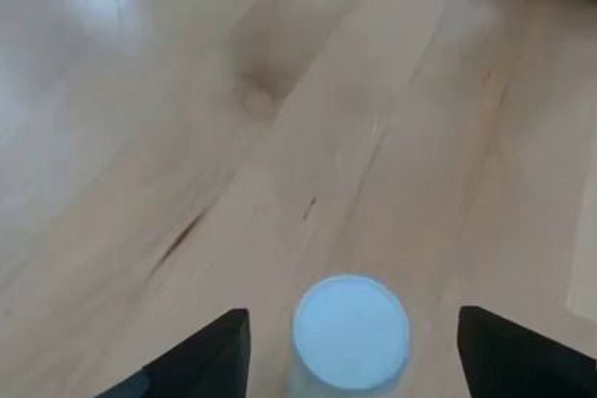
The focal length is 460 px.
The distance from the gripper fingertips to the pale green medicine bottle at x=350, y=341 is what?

That's about 0.4 in.

